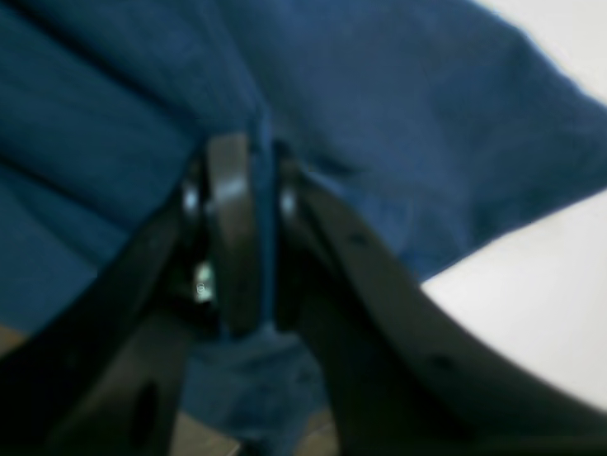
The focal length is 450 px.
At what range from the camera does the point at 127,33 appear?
11.7cm

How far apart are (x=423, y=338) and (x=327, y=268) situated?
0.02m

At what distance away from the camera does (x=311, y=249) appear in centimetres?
8.4

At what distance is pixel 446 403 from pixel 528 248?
0.17 m

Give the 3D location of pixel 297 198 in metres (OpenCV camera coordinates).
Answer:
(-0.002, -0.006, 0.094)

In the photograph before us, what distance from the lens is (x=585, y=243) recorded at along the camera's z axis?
215mm

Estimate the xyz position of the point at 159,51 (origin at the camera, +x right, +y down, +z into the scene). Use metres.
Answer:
(-0.040, -0.049, 0.119)

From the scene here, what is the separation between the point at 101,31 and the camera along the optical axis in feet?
0.38

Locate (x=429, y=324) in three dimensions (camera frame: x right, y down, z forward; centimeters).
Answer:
(1.7, 1.3, 6.5)

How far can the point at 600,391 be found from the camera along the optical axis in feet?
0.87

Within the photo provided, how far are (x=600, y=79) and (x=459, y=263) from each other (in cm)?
8.8

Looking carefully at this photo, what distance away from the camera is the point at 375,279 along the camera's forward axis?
73 millimetres

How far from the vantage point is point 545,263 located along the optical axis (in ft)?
0.70

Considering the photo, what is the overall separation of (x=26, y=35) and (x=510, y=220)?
0.17 metres

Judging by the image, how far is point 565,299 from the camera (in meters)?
0.23

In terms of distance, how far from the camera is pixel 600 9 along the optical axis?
0.17m
